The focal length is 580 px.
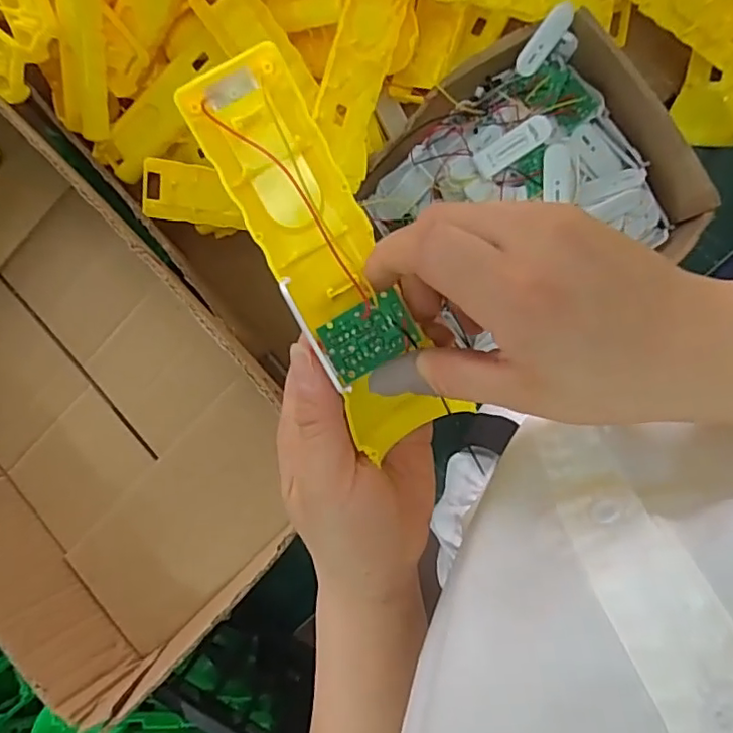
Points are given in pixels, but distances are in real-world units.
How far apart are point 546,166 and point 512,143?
3.0 centimetres

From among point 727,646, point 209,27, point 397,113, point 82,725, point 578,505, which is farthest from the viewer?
point 397,113

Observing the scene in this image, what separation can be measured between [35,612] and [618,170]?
1.706 feet

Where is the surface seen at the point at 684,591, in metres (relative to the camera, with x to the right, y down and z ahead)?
(0.090, 0.064, 0.165)

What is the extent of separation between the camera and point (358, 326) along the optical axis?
23.1 centimetres

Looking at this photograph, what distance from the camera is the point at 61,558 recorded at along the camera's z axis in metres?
0.430

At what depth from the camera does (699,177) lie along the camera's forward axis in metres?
0.397

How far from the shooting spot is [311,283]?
0.798 feet

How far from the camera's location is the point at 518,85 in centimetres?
42.5

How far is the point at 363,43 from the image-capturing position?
418 mm

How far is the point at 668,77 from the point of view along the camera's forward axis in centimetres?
44.8

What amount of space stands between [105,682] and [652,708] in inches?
14.08

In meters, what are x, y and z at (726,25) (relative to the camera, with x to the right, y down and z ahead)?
(0.243, -0.230, 0.394)

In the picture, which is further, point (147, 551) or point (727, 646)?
point (147, 551)

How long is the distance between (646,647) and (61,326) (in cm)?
45.0

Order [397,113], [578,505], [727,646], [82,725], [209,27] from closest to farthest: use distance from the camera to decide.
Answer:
[727,646] < [578,505] < [82,725] < [209,27] < [397,113]

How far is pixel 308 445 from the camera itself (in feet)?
0.760

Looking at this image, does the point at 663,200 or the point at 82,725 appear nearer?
the point at 82,725

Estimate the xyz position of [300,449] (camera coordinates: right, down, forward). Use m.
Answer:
(-0.027, 0.034, 0.235)

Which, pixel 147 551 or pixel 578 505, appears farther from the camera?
pixel 147 551

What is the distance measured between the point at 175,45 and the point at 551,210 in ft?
1.396

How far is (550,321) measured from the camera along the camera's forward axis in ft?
0.586

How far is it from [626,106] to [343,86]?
0.668ft
